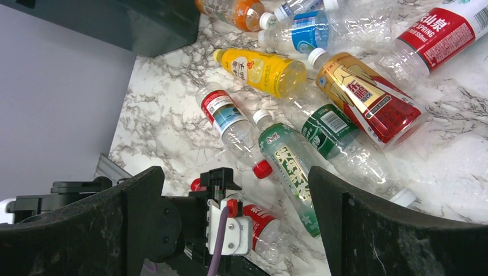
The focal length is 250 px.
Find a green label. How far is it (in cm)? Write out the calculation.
Position in the image: (327, 126)
Edge pixels: (311, 143), (342, 113)
Apparent size = sqrt((342 - 311)^2 + (143 - 113)^2) = 43 px
Real size ≈ 6.1 cm
Depth = focal length * real size / apparent size = 250 * 6.1 / 43 = 35.5 cm
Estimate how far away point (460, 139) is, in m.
0.31
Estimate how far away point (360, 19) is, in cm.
39.2
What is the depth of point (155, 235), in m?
0.24
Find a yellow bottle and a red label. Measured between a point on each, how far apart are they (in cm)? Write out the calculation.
Yellow bottle: pixel (271, 72), depth ≈ 39.8 cm
Red label: pixel (439, 35), depth ≈ 28.2 cm
Gap in the image plane ≈ 18.1 cm
Depth gap = 39.8 - 28.2 = 11.6 cm
Total distance = sqrt(gap in the image plane^2 + depth gap^2) = sqrt(18.1^2 + 11.6^2) = 21.5 cm
